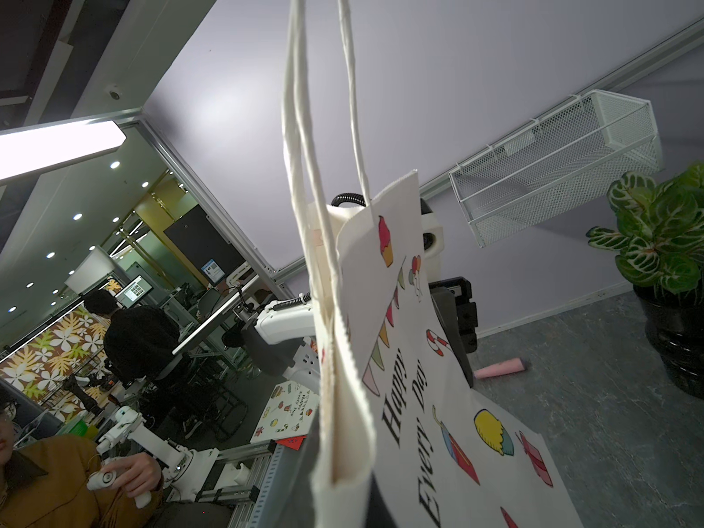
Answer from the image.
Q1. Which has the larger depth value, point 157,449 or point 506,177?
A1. Point 157,449 is the more distant one.

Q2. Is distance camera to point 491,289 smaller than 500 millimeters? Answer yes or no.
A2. No.

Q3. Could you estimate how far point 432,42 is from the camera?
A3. It's about 548 millimeters away.

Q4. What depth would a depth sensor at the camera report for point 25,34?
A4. About 1515 millimeters.

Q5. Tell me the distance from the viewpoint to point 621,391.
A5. Approximately 533 millimeters.

